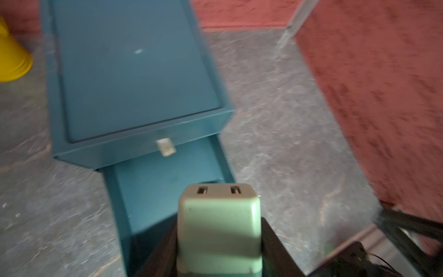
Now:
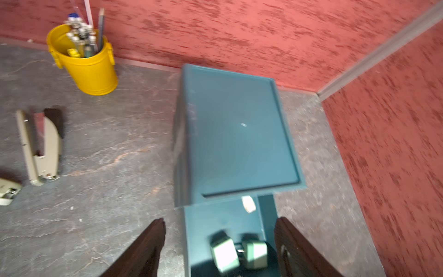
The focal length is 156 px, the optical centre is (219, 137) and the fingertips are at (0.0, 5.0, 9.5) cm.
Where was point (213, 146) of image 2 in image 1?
[87, 83]
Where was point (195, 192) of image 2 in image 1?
[56, 140]
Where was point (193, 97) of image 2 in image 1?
[50, 25]
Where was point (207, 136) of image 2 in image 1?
[76, 71]
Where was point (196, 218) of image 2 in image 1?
[132, 182]
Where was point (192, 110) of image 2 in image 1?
[49, 42]
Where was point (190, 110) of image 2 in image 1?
[47, 42]
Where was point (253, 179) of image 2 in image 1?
[152, 112]
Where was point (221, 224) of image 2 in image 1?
[171, 182]
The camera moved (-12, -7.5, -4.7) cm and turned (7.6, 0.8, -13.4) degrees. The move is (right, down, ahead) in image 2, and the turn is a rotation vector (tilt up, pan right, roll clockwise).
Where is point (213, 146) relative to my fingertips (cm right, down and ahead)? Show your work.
Match in image 1: (87, 83)
Lens distortion: small
With the camera's turn undone = (87, 83) rotated by (-7.6, -0.8, 13.4) degrees = (103, 77)
Shift in x = 103 - 213 = -110 px
Pixels from centre = 103 - 219 = -116 px
Depth = (focal length * move right - pixels from centre * move ahead) / shift = (156 * (-12) - (-116) * (-4.7)) / (-110) = (-1872 - 545.2) / (-110) = -2417.2 / (-110) = 22.0 cm
Right of the camera = (x - centre x) * depth / focal length = (213 - 219) * 22.0 / 156 = -0.8 cm
Down from the camera = (y - centre y) * depth / focal length = (146 - 137) * 22.0 / 156 = 1.3 cm
From the fingertips = (right, down, depth) - fingertips = (-0.8, 1.3, 22.0) - (0.0, 5.0, 9.5) = (-0.8, -3.7, 12.5) cm
Between the fingers? no
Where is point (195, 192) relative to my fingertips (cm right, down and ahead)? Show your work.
Match in image 1: (56, 140)
Lens distortion: small
With the camera's turn undone = (56, 140) rotated by (-7.6, -0.8, 13.4) degrees = (54, 122)
Shift in x = 54 - 195 = -141 px
Pixels from centre = 54 - 219 = -165 px
Depth = (focal length * move right - pixels from centre * move ahead) / shift = (156 * (-12) - (-165) * (-4.7)) / (-141) = (-1872 - 775.5) / (-141) = -2647.5 / (-141) = 18.8 cm
Right of the camera: about -3.0 cm
Down from the camera: about 6.2 cm
From the fingertips = (right, down, depth) - fingertips = (-3.0, 6.2, 18.8) - (0.0, 5.0, 9.5) = (-3.0, 1.2, 9.3) cm
Between the fingers? no
